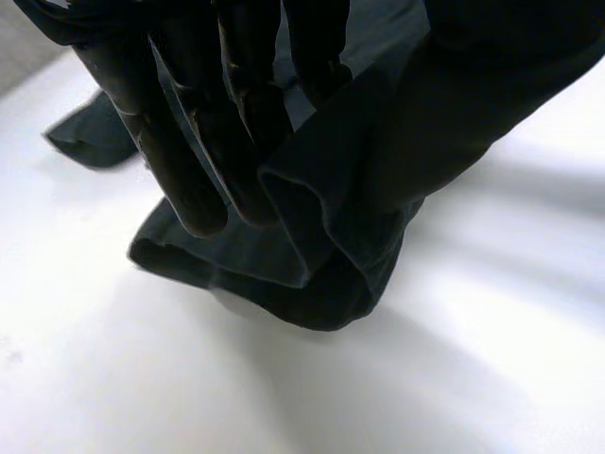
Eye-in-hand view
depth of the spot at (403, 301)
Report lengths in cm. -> 20.3 cm
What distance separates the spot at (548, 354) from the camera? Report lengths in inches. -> 6.7 in
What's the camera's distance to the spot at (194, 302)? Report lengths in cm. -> 24.3 cm
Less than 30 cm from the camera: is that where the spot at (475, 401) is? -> yes
